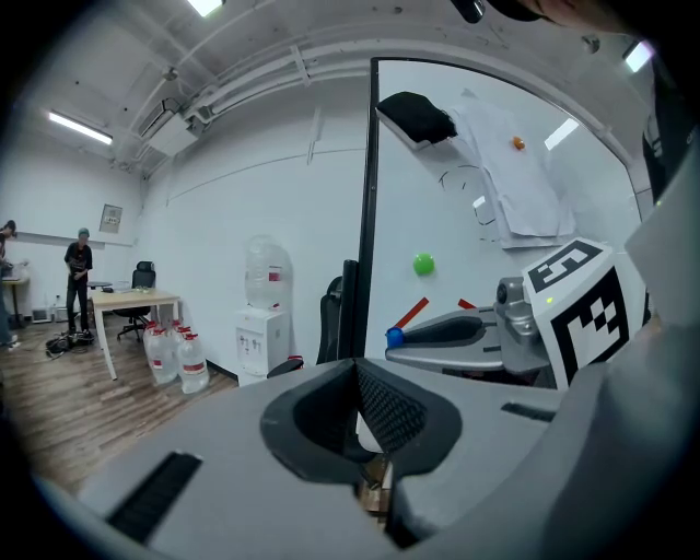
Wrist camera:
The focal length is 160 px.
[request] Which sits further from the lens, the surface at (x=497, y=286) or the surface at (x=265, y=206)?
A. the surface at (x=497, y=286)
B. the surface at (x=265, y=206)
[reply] B
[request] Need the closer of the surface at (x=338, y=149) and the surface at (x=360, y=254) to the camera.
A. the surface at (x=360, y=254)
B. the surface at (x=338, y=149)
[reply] A
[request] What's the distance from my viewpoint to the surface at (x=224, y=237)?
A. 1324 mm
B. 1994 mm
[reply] A
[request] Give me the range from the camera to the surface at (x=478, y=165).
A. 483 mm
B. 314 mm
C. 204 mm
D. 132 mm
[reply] C
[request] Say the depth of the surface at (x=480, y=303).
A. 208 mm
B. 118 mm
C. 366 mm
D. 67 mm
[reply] A
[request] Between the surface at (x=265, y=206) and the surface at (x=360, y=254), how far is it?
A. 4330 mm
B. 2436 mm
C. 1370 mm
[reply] C
